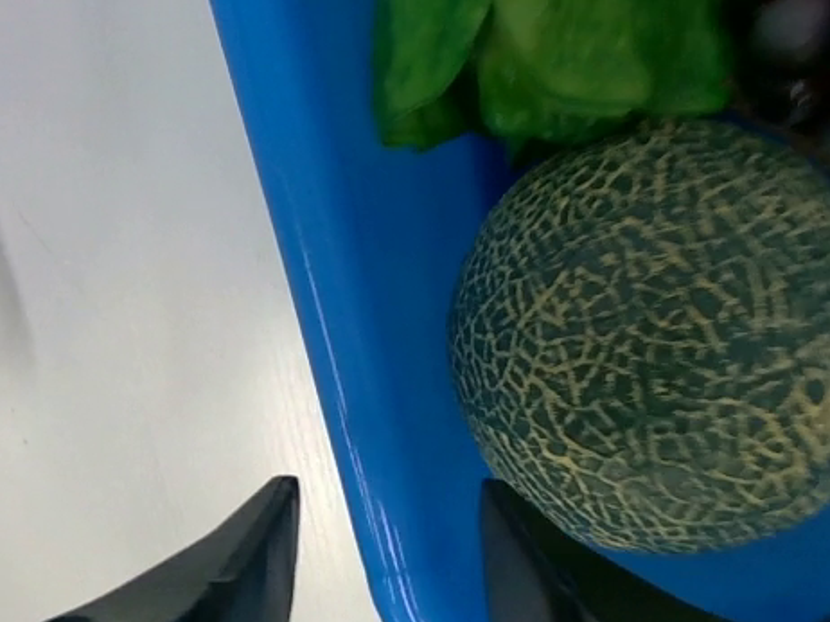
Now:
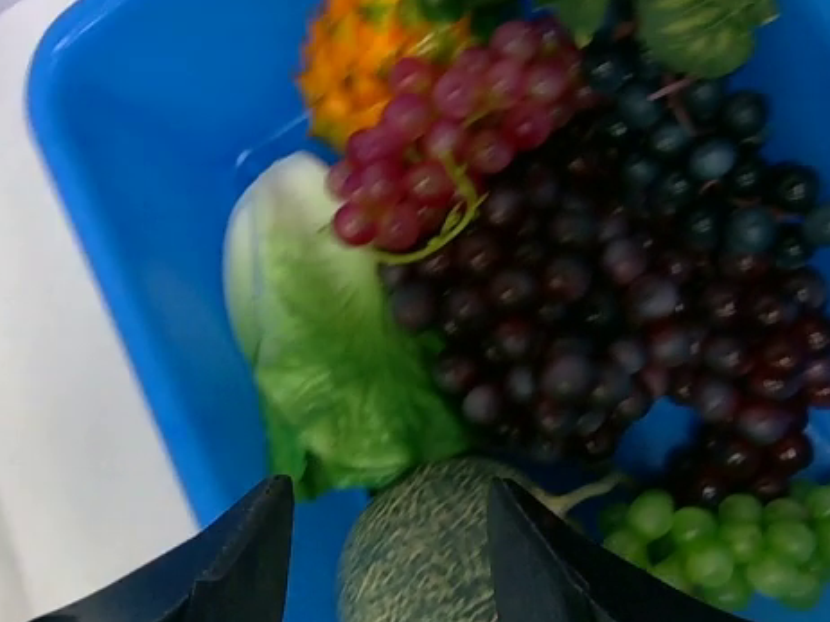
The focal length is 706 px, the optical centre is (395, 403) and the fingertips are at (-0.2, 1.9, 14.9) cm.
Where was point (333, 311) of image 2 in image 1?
out of view
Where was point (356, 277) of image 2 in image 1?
out of view
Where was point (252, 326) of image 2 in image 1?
out of view
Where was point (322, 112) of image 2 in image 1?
out of view
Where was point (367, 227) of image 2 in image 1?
out of view
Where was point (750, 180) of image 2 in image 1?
out of view
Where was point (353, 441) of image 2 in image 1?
[566, 37]
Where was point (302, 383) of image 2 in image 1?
out of view
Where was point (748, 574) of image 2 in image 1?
out of view
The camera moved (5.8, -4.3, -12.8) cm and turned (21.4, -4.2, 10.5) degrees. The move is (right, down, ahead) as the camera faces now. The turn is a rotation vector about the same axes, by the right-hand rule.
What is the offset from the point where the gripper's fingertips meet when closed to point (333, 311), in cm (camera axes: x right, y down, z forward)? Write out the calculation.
Same point in image 1: out of view, so can't triangulate
Depth ≈ 30.9 cm
Right of the camera = (x - centre x) · depth / focal length = (333 - 395) · 30.9 / 706 = -2.7 cm
Down from the camera = (y - centre y) · depth / focal length = (311 - 403) · 30.9 / 706 = -4.0 cm
Offset = (right, down, depth) - fingertips = (-2.7, -4.0, 30.9) - (-0.2, 1.9, 14.9) = (-2.5, -5.9, 16.0) cm
Between the fingers? no
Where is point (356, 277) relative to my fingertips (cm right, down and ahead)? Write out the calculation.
Same point in image 1: out of view, so can't triangulate
Depth ≈ 31.5 cm
Right of the camera = (x - centre x) · depth / focal length = (356 - 395) · 31.5 / 706 = -1.7 cm
Down from the camera = (y - centre y) · depth / focal length = (277 - 403) · 31.5 / 706 = -5.6 cm
Offset = (right, down, depth) - fingertips = (-1.7, -5.6, 31.5) - (-0.2, 1.9, 14.9) = (-1.5, -7.5, 16.6) cm
Between the fingers? no
